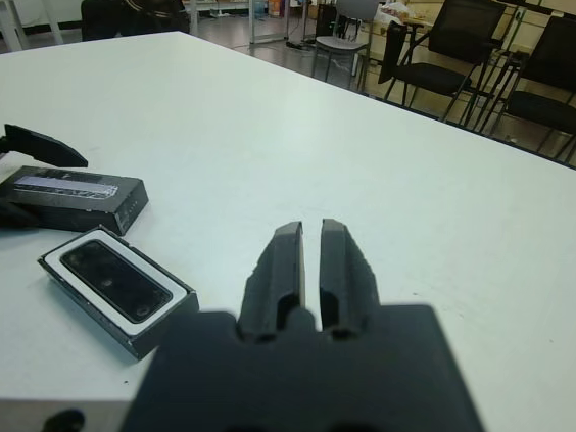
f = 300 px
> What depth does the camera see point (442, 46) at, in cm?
about 217.4 cm
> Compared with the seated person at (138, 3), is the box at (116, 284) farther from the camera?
nope
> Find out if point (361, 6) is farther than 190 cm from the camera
yep
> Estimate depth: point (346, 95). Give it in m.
about 0.640 m
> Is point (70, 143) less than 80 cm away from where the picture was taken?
yep
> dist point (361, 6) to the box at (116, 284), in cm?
about 276.2 cm
